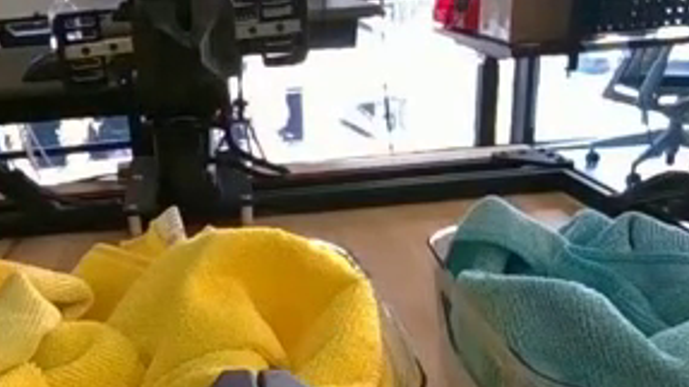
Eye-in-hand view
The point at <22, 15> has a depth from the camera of 3.09 metres.
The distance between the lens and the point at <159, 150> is 0.72 metres.
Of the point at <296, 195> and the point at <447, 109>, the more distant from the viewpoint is the point at <447, 109>.
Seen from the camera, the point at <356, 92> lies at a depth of 3.18 metres.
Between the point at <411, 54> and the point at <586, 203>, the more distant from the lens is the point at <411, 54>.
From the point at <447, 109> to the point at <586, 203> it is 2.61 metres.
